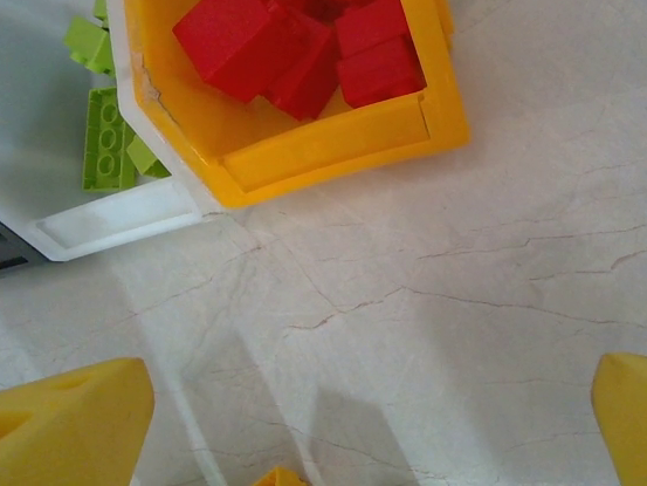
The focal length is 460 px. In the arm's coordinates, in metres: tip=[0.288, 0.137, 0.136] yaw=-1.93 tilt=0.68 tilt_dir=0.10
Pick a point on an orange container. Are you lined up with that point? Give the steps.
Orange container: pixel (346, 139)
Where the gripper would land if lowered straight down: (463, 317)
Offset right in the picture ≈ -0.038 m
Offset up in the picture ≈ 0.075 m
Picture right, in the arm's axes = (cos(yaw), sin(yaw)) = (cos(-1.93), sin(-1.93)) = (-0.352, -0.936)
Picture up, in the arm's axes = (-sin(yaw), cos(yaw)) = (0.936, -0.352)
Move = offset right * picture right + offset up * picture up = -0.038 * (-0.352, -0.936) + 0.075 * (0.936, -0.352) = (0.084, 0.009) m
Goal = tip + move = (0.288, 0.137) + (0.084, 0.009) = (0.372, 0.146) m
Distance to move = sqrt(0.084^2 + 0.009^2) = 0.084 m
Lined up (within 0.02 m)? 0.084 >= 0.02, so no
